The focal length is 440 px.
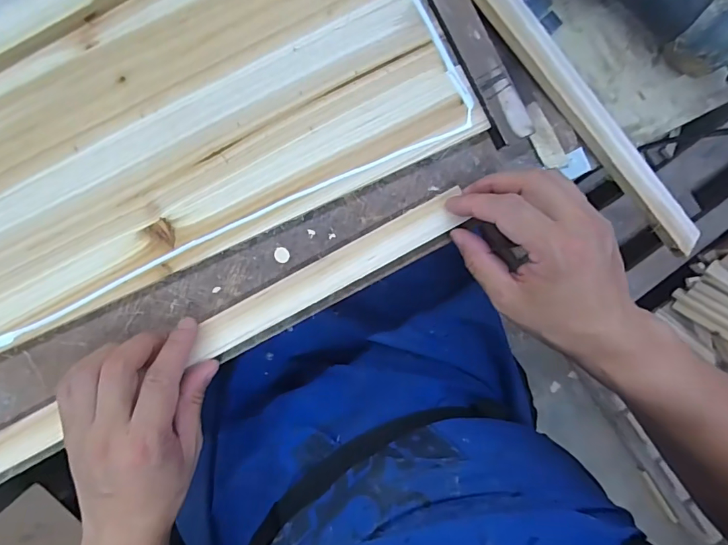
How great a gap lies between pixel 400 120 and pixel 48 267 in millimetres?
284

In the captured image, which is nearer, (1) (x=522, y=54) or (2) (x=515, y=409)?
(1) (x=522, y=54)

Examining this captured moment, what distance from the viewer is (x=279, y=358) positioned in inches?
17.67

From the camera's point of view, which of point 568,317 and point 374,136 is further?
point 374,136

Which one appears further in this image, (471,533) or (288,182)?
(288,182)

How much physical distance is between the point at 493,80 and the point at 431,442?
28.1 cm

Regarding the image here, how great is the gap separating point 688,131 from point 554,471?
984mm

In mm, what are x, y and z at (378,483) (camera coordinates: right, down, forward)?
(10, 154, 320)

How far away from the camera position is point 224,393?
0.430m

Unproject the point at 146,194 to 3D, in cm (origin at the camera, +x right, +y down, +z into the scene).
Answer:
(-16.1, -5.8, 30.8)

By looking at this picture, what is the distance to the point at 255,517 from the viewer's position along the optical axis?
0.374m

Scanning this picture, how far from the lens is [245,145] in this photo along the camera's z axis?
0.318m

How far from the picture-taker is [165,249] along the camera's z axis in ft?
1.019

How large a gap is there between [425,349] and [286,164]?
0.726 feet

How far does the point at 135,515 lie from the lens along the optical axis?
27.4 cm

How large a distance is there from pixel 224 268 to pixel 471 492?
0.241 meters

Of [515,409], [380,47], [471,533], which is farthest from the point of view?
[515,409]

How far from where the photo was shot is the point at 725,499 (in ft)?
1.076

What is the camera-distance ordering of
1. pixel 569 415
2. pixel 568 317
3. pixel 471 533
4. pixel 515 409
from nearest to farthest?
pixel 471 533
pixel 568 317
pixel 515 409
pixel 569 415

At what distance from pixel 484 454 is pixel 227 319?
0.720ft

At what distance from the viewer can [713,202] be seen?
1.063m

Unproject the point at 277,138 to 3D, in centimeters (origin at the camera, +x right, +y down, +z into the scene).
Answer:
(-6.5, -10.1, 32.1)

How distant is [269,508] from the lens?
1.198ft
